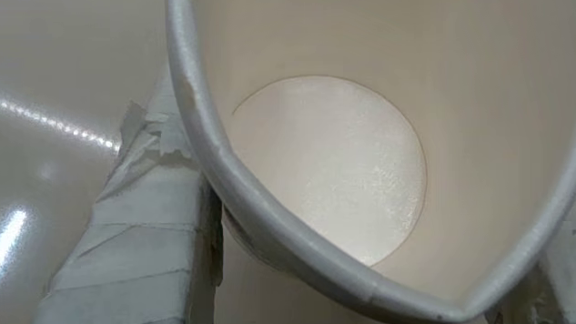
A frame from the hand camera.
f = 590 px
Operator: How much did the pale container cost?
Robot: The photo doesn't show its price, so I can't tell.
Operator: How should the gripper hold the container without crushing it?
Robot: Gently, with light even pressure.
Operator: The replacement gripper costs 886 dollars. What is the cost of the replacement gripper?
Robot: 886 dollars
Operator: Does the camera see the spot at (279, 11) from a shorter distance than the spot at (55, 23)?
Robot: Yes.
Operator: Given the spot at (57, 235) and the cup @ (386, 44), return the one farther from the camera.
Robot: The spot at (57, 235).
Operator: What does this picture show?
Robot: It is a close view down into an empty, cream-coloured cup with a rolled rim, next to a gripper finger wrapped in whitish tape, above a shiny pale surface.
Operator: Find the depth of the spot at (33, 82).
Robot: 22.8 centimetres.
Operator: The cup @ (386, 44) to the spot at (279, 11), how far?
Robot: 3.1 centimetres.
